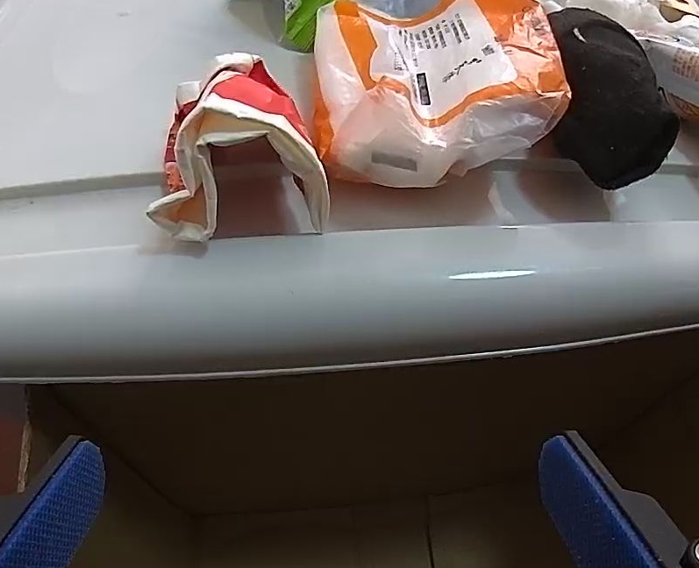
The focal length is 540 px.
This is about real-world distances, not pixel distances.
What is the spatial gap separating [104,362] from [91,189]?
0.070m

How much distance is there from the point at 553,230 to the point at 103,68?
0.216 m

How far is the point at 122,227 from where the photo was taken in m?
0.170

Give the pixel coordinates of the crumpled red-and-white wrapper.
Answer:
(234, 145)

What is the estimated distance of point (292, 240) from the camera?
0.167m

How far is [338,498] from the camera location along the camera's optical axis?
0.411m

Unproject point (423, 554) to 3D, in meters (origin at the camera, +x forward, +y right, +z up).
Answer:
(0.421, 0.066, -0.232)

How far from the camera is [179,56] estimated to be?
23.8 centimetres

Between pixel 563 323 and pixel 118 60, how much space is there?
0.233m

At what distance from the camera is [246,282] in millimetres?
155

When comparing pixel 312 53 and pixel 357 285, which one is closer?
pixel 357 285

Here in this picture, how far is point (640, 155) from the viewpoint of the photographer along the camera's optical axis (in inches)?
6.47

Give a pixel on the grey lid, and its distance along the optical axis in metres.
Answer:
[41, 216], 0.172 metres

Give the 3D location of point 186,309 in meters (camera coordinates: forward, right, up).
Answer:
(0.150, -0.047, -0.007)

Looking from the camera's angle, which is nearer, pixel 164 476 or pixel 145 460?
pixel 145 460

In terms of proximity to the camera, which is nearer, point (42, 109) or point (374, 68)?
point (374, 68)

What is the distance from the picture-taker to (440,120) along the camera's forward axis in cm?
16.0

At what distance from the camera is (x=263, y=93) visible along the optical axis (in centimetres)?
16.3

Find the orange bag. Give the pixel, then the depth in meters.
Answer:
(436, 93), 0.172 meters

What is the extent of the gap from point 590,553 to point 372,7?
0.230m
